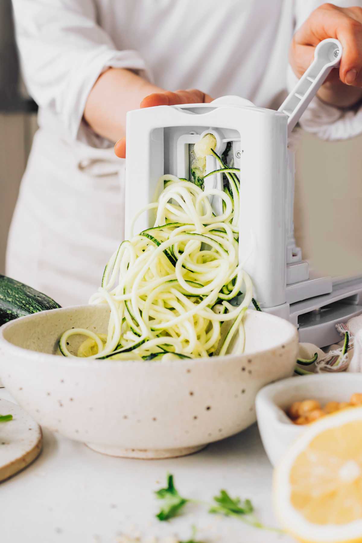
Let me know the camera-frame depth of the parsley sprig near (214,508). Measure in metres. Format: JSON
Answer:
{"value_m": 0.503}
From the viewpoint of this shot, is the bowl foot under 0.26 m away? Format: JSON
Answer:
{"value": false}
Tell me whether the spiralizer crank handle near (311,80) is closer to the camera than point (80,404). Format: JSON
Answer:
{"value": false}
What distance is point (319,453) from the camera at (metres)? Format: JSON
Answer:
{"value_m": 0.470}
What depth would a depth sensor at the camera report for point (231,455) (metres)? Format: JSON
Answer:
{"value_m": 0.570}
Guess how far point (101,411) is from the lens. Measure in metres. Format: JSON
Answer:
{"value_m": 0.518}
